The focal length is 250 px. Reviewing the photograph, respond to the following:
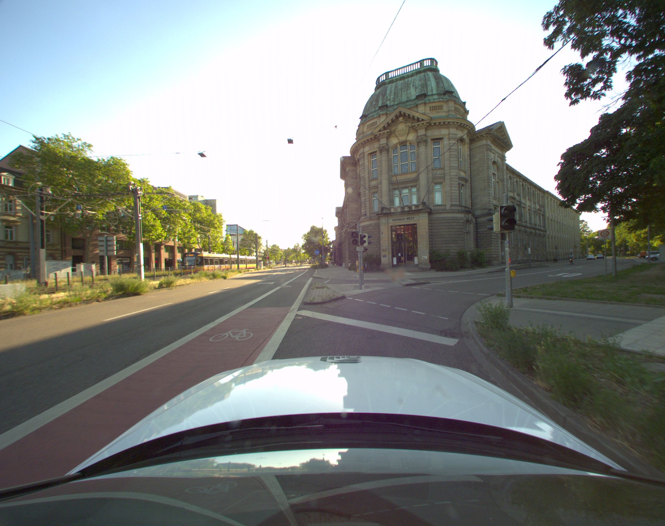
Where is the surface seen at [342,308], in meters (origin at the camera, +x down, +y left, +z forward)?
(1.50, -0.17, 8.03)

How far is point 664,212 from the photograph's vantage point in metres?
15.6

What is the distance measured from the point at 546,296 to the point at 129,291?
56.6 ft

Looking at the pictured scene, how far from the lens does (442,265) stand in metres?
27.1

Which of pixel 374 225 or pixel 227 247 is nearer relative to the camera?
pixel 374 225

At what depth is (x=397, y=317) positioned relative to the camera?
6844mm

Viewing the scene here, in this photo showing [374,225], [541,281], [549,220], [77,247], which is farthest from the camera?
[549,220]

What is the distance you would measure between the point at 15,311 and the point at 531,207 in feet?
209

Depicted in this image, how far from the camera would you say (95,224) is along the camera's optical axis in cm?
4109

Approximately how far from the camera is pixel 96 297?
32.3ft

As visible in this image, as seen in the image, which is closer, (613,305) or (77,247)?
(613,305)

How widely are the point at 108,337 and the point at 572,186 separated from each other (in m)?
20.8

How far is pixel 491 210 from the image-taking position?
32111 mm

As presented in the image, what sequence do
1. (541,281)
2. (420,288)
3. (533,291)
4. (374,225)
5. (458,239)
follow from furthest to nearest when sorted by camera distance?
(374,225), (458,239), (541,281), (420,288), (533,291)

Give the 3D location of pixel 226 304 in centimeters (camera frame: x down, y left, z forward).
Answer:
(159, 412, 925)

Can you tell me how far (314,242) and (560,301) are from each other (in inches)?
2499

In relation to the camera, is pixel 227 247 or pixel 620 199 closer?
pixel 620 199

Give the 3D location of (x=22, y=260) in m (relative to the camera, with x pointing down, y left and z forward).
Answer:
(-0.14, 45.70, 36.11)

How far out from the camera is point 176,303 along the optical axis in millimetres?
9744

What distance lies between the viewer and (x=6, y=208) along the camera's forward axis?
34624mm

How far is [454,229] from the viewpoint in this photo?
28.9 metres

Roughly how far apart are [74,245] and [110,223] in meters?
9.23

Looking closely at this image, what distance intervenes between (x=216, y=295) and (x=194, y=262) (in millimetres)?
31906
